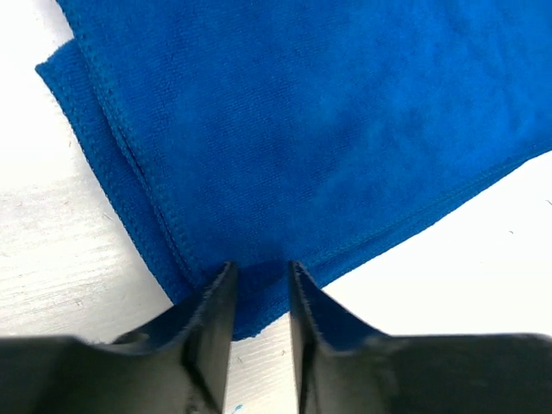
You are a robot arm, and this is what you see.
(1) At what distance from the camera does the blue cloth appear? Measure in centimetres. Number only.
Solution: 15.4
